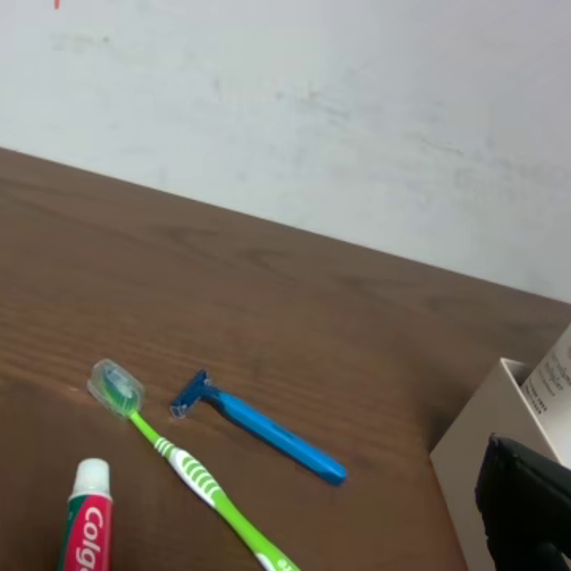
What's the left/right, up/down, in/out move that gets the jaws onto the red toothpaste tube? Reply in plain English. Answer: Approximately 6.2 centimetres left, 12.3 centimetres down and 10.0 centimetres forward.
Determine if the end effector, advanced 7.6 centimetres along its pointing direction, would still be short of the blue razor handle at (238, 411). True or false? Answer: true
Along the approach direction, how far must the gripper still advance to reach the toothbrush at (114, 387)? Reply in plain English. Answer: Roughly 18.5 centimetres ahead of the tips.
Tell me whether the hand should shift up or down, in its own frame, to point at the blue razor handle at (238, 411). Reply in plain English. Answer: To aim directly at the blue razor handle at (238, 411), the end effector must shift, in its own frame, down.
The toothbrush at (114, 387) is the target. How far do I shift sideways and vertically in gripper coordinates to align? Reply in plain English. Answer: Aligning the claw with the toothbrush at (114, 387) in the gripper's own frame takes 6.6 centimetres left and 12.1 centimetres down.
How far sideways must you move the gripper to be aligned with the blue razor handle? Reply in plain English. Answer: About 1.0 centimetres right, I think.
